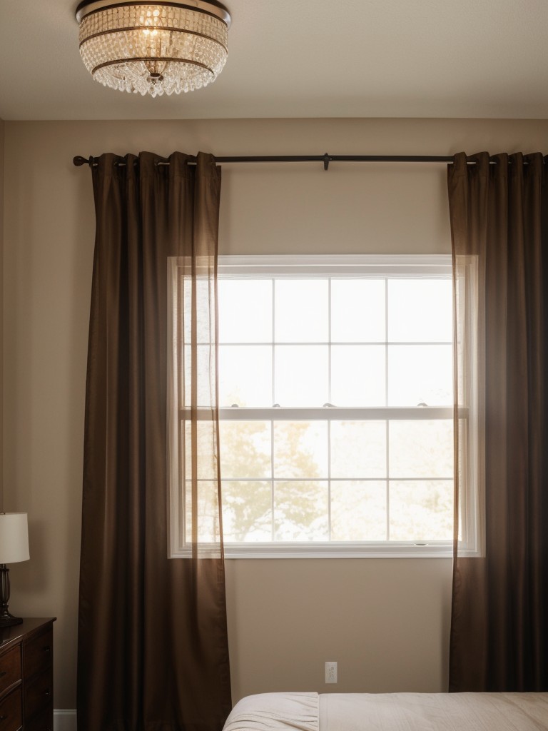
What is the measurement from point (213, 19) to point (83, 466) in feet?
6.77

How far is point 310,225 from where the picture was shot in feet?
11.3

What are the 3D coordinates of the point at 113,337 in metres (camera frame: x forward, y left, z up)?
(3.29, 0.78, 0.14)

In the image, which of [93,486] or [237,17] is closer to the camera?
[237,17]

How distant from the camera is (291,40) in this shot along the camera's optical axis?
8.82ft

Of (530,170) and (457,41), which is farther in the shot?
(530,170)

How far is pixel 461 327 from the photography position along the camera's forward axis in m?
3.33

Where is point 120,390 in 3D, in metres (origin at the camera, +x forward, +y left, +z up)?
(3.31, 0.75, -0.12)

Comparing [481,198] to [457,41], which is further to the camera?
[481,198]

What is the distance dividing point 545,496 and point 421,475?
0.60 m

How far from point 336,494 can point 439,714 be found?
4.40 ft

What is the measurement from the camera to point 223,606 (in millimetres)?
3244

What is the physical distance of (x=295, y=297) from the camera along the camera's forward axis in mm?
3525

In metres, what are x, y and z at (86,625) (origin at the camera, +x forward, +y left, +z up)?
(3.21, 0.89, -1.24)

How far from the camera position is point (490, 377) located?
130 inches

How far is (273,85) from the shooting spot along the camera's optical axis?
121 inches

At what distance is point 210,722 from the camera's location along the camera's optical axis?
318 centimetres

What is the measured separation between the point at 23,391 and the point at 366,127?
221 cm

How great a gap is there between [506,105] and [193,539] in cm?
260

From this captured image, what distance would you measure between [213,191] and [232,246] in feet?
0.94

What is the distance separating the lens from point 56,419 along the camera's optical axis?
3422 millimetres
